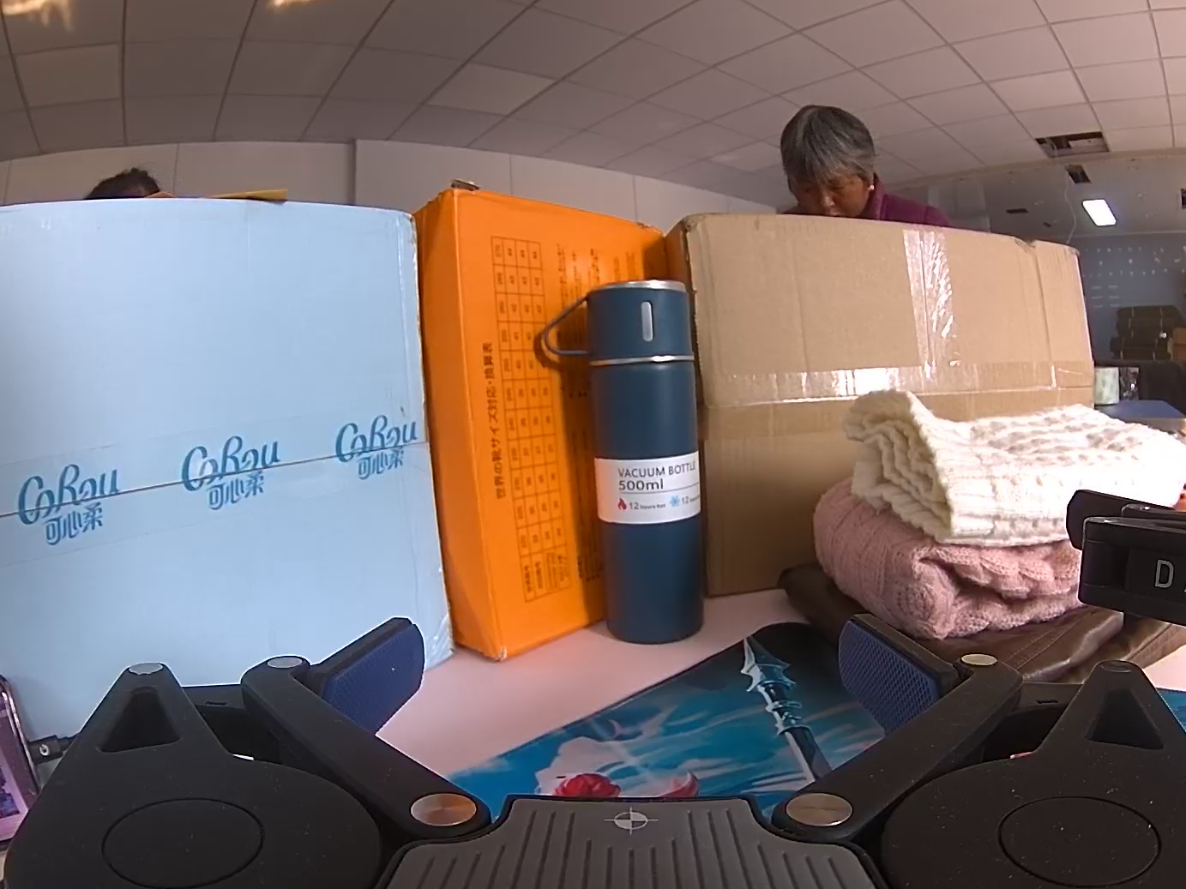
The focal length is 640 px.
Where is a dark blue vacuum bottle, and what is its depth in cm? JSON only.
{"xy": [645, 469], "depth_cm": 38.2}
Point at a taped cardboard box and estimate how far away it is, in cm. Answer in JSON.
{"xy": [881, 357], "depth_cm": 46.8}
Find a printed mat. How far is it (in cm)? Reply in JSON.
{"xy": [683, 726], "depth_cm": 28.7}
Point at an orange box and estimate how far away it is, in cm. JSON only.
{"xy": [529, 426], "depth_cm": 39.4}
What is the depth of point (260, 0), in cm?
179.2
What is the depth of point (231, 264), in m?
0.263
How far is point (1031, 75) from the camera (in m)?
2.718
